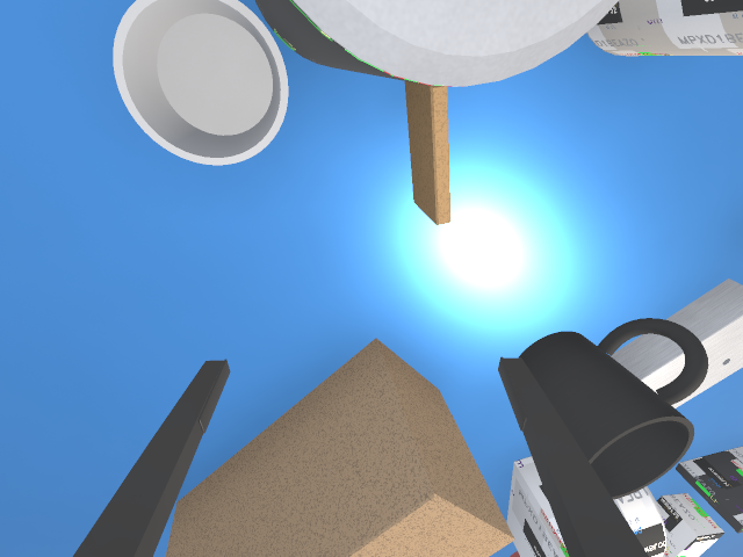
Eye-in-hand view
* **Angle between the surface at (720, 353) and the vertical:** 89 deg
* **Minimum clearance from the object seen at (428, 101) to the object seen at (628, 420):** 137 mm
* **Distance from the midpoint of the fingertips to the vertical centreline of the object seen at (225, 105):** 100 mm
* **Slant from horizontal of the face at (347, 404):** 90 deg
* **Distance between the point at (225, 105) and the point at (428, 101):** 79 mm
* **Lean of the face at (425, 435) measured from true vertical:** 0 deg
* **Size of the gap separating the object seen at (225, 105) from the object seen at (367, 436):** 128 mm
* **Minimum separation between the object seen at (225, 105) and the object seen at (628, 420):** 213 mm
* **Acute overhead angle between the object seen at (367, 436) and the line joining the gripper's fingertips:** 40 deg
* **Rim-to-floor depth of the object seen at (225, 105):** 30 mm
